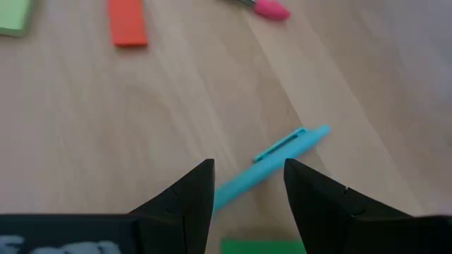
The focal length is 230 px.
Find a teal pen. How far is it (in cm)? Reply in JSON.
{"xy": [272, 166], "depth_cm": 12.8}
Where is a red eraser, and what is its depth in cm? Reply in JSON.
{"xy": [128, 23], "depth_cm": 14.2}
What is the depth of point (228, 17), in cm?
16.2
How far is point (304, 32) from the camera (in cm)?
16.9
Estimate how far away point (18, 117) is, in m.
0.119
